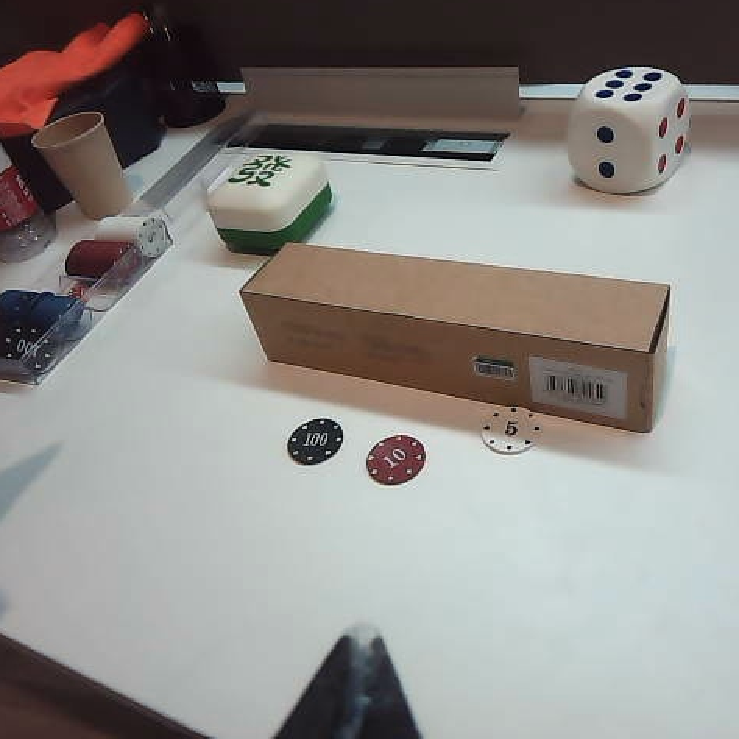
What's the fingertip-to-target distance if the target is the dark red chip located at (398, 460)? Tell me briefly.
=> About 0.361 m straight-line.
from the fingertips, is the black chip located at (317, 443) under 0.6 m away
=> Yes.
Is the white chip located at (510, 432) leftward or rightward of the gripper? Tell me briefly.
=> Right, no doubt.
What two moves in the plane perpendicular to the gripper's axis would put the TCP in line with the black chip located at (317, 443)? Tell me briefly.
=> Go 0.072 m to the left and 0.216 m down.
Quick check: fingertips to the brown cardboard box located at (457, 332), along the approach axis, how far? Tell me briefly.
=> 0.330 m along the approach axis.
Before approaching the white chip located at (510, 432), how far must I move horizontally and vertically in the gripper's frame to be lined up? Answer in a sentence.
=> The gripper should go 0.056 m to the right and 0.195 m down.
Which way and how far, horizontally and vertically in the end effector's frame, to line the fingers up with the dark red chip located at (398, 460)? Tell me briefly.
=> It's 0.016 m to the left and 0.210 m down.
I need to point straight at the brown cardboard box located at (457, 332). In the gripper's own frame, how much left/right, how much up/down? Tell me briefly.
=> Go 0.021 m to the right and 0.136 m down.
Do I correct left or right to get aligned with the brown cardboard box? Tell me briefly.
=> Hmm, right.
